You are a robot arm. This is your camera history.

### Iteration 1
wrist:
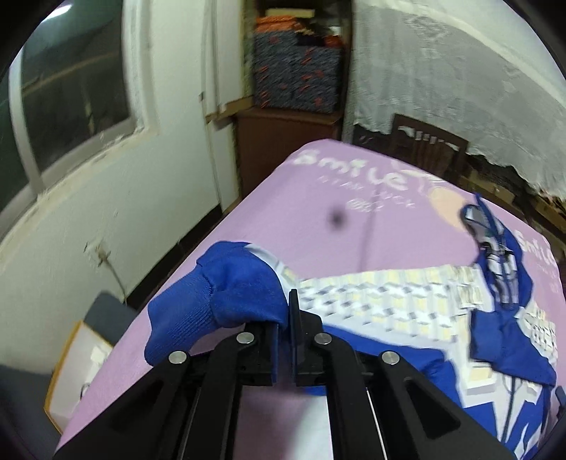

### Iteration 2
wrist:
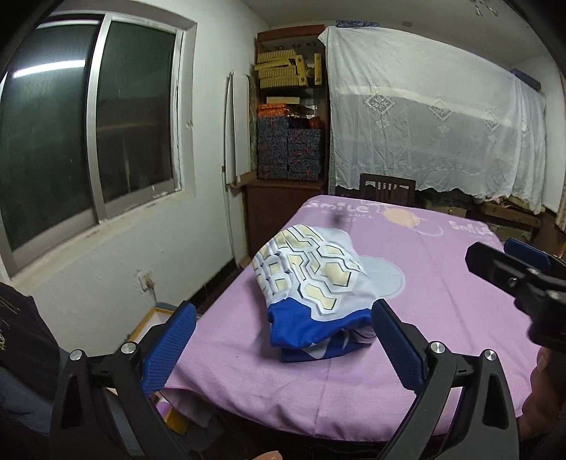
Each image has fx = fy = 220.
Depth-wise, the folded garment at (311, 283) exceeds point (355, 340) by 4.2 cm.
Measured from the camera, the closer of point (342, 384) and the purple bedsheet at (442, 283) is point (342, 384).
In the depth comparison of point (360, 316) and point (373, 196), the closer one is point (360, 316).
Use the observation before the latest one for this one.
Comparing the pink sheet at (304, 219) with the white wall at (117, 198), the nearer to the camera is the pink sheet.
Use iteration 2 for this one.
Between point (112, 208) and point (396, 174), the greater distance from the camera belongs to point (396, 174).
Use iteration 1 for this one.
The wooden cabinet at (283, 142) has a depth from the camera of 113.1 cm.
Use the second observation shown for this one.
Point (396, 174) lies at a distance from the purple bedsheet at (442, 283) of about 108.0 cm.
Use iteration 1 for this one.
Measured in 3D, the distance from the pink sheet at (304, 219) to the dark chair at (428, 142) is 82.5 cm.
